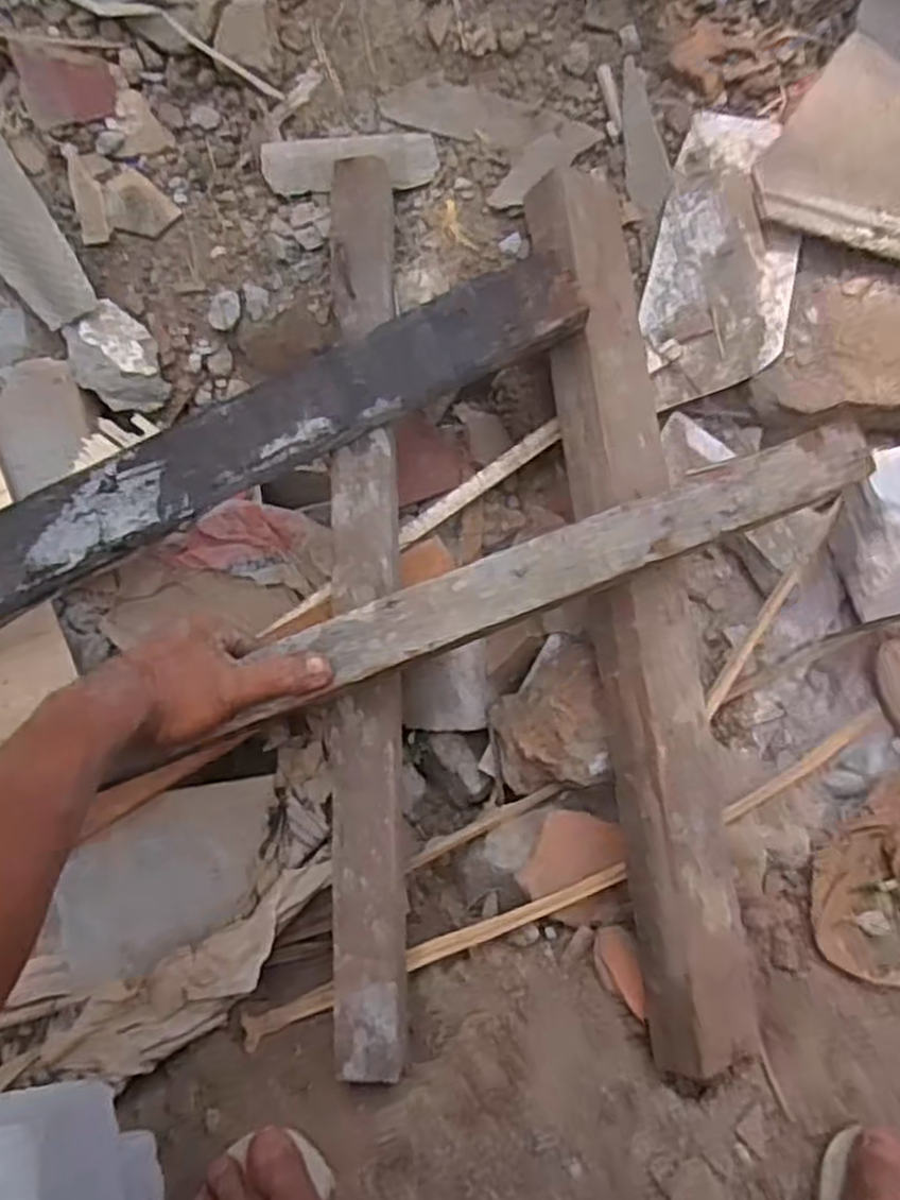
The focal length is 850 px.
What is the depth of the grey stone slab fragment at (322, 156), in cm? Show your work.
Endpoints: (261, 170), (439, 159)
Actual span ~ 13.2 cm
Span in pixels = sqrt((439 - 261)**2 + (170 - 159)**2) = 178 px
Distance = focal length * actual span / span in pixels = 850 * 13.2 / 178 = 63.0 cm
